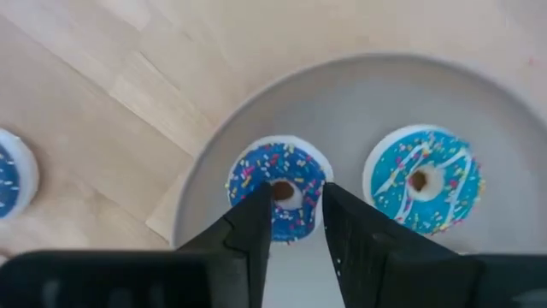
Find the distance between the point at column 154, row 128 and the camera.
5.5 in
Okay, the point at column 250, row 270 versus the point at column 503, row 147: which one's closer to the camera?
the point at column 250, row 270
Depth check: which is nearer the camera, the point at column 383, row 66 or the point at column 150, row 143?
the point at column 383, row 66
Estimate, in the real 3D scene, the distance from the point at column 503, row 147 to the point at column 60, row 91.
8.5 in
